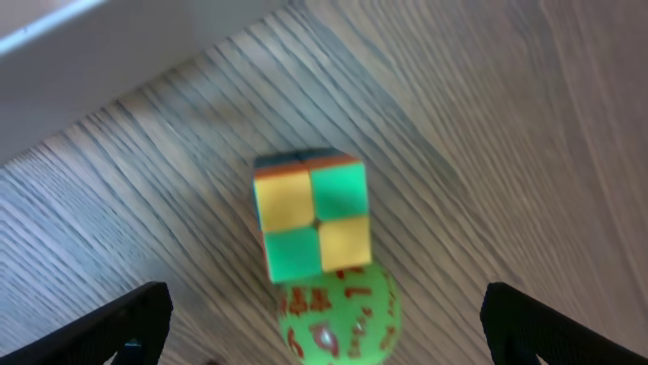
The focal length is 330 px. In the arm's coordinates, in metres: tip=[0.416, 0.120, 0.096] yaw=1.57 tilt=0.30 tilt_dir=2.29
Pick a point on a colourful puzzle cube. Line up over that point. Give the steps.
Colourful puzzle cube: at (309, 181)
Going straight down, the gripper lands at: (293, 232)
Offset right in the picture: about 0.007 m
Offset up in the picture: about 0.023 m
Picture right, in the arm's axes = (cos(yaw), sin(yaw)) = (cos(1.57), sin(1.57)) = (0.001, 1.000)
Picture up, in the arm's axes = (-sin(yaw), cos(yaw)) = (-1.000, 0.001)
Move = offset right * picture right + offset up * picture up = 0.007 * (0.001, 1.000) + 0.023 * (-1.000, 0.001) = (-0.023, 0.007) m
Goal = tip + move = (0.416, 0.120) + (-0.023, 0.007) = (0.393, 0.127) m
Distance to move = sqrt((-0.023)^2 + 0.007^2) = 0.024 m
Lined up before moving (within 0.02 m)? 0.024 >= 0.02, so no
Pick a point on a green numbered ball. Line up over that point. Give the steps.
Green numbered ball: at (340, 305)
Going straight down, the gripper lands at: (293, 232)
Offset right in the picture: about 0.020 m
Offset up in the picture: about -0.033 m
Picture right, in the arm's axes = (cos(yaw), sin(yaw)) = (cos(1.57), sin(1.57)) = (0.001, 1.000)
Picture up, in the arm's axes = (-sin(yaw), cos(yaw)) = (-1.000, 0.001)
Move = offset right * picture right + offset up * picture up = 0.020 * (0.001, 1.000) + (-0.033) * (-1.000, 0.001) = (0.033, 0.020) m
Goal = tip + move = (0.416, 0.120) + (0.033, 0.020) = (0.449, 0.140) m
Distance to move = sqrt(0.033^2 + 0.020^2) = 0.039 m
Lined up before moving (within 0.02 m)? 0.039 >= 0.02, so no
